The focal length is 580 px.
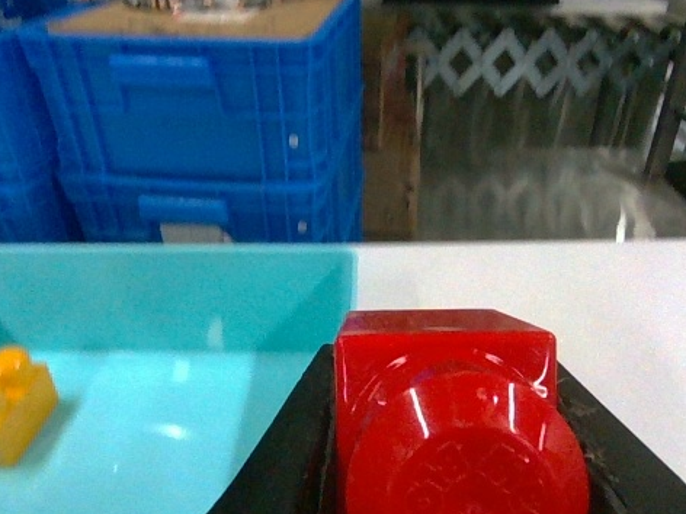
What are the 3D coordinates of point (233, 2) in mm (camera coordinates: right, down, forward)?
(-142, -331, 757)

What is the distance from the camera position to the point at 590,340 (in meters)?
0.499

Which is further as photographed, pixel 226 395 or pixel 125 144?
pixel 125 144

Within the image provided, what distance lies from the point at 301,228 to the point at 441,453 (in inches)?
24.21

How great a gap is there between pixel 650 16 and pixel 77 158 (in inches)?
59.17

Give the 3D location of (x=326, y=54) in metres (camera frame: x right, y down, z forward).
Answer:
(-0.018, -0.217, 0.622)

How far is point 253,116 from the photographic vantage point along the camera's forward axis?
612 millimetres

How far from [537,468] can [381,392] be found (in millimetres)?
22

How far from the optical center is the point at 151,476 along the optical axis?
384mm

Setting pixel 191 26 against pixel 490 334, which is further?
pixel 191 26

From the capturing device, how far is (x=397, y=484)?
0.212 ft

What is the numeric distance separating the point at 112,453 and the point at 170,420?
4.2cm

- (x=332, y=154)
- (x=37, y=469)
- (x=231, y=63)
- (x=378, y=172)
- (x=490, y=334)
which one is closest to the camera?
(x=490, y=334)

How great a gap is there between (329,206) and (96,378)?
1.114 feet

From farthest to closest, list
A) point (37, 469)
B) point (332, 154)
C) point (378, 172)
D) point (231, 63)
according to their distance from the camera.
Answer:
point (378, 172)
point (332, 154)
point (231, 63)
point (37, 469)

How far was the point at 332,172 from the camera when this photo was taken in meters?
0.697

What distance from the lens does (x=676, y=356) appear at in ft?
1.582

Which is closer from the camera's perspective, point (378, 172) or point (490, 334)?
point (490, 334)

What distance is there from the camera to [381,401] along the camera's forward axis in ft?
0.253

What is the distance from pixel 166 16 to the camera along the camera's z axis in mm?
729

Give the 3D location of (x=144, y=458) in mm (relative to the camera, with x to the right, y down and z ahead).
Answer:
(-131, 134, 397)

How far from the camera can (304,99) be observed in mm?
597

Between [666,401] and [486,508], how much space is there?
452 mm
